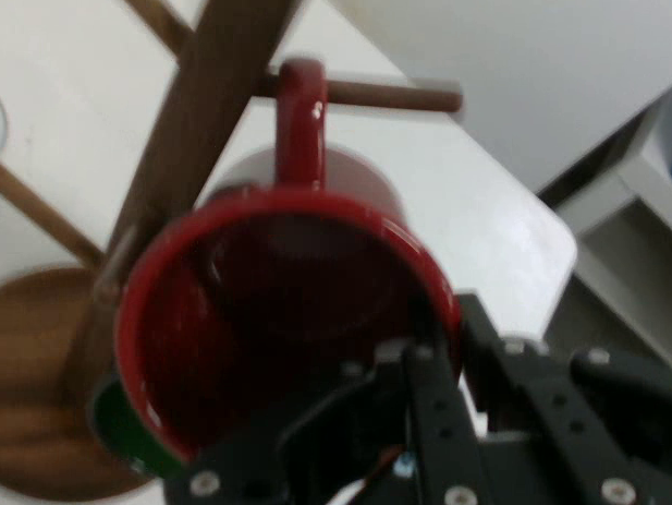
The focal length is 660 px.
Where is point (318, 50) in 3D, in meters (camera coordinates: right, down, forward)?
(-0.017, -0.198, 0.648)

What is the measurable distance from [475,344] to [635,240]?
1.35m

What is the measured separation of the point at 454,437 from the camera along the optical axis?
0.11m

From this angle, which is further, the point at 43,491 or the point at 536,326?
the point at 536,326

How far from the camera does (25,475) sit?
1.154 feet

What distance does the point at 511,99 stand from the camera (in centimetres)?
92.9

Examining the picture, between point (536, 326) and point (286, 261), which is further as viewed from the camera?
point (536, 326)

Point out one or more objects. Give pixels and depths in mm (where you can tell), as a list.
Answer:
- dark post (197,121)
- red mug (284,319): 247 mm

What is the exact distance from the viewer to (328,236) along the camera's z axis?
23.1 cm

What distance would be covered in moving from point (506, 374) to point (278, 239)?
115mm

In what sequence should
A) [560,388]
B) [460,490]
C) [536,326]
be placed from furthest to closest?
[536,326], [560,388], [460,490]

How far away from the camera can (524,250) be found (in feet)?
2.17

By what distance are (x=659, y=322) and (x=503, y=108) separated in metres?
0.61

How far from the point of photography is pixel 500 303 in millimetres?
608

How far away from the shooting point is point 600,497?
0.09 m

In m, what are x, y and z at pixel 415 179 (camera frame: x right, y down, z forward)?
(0.076, -0.070, 0.631)

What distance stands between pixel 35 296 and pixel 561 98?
749 mm

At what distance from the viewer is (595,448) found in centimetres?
10.3
